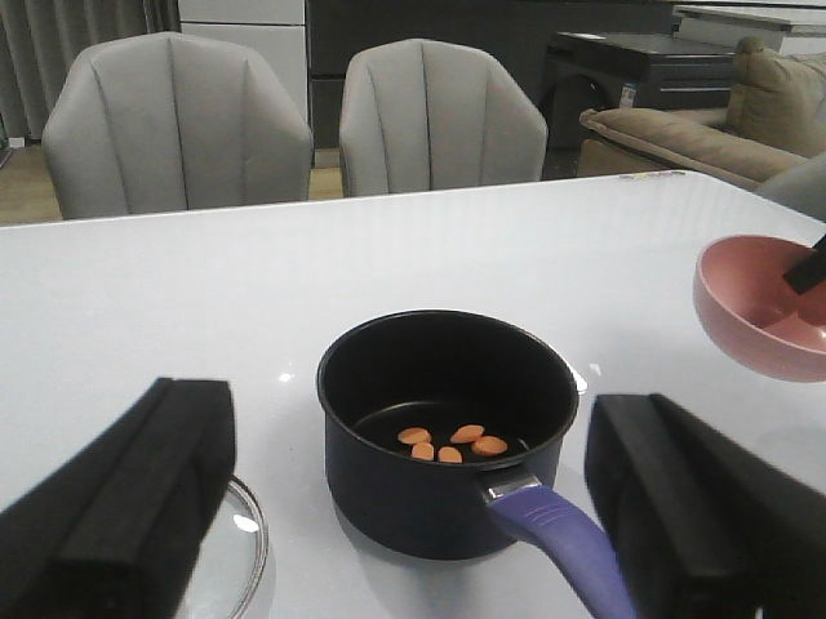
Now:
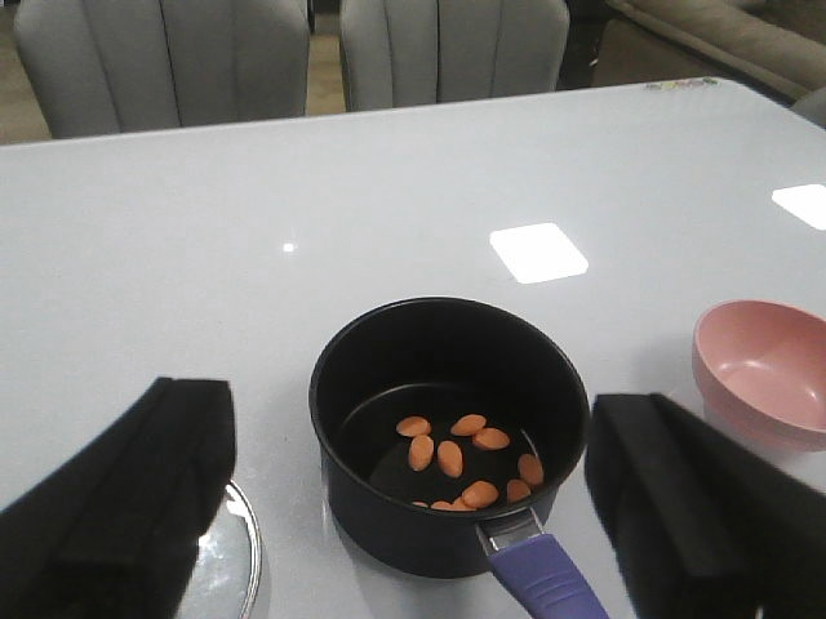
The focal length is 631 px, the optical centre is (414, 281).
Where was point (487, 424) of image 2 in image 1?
[485, 433]
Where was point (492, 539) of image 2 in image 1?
[491, 490]
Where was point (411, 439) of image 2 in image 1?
[412, 445]
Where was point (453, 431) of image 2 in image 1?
[453, 439]
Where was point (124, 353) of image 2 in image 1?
[135, 381]
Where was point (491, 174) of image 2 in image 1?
[481, 241]
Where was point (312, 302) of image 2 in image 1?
[316, 339]
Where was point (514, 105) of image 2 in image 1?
[499, 190]
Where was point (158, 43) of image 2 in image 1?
[173, 153]
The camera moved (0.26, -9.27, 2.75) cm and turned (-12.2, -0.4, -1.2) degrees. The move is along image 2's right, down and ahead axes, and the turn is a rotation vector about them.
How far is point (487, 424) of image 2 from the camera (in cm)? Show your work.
Match in image 1: (485, 433)
Lens distortion: small
Corrected for the turn = (485, 433) rotated by (12.2, 0.4, 1.2) degrees = (486, 297)
Parallax in y = 297 - 424 = -127 px
Pixels from centre = 297 - 281 = 16 px
Depth = (focal length · move down - pixels from centre · move ahead) / parallax = (631 · (-9.27) - 16 · 2.75) / (-127) = (-5849.37 - 44) / (-127) = -5893.37 / (-127) = 46.4 cm
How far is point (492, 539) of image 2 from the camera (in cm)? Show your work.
Match in image 1: (491, 490)
Lens distortion: small
Corrected for the turn = (491, 490) rotated by (12.2, 0.4, 1.2) degrees = (489, 350)
Parallax in y = 350 - 539 = -189 px
Pixels from centre = 350 - 281 = 69 px
Depth = (focal length · move down - pixels from centre · move ahead) / parallax = (631 · (-9.27) - 69 · 2.75) / (-189) = (-5849.37 - 189.75) / (-189) = -6039.12 / (-189) = 32.0 cm
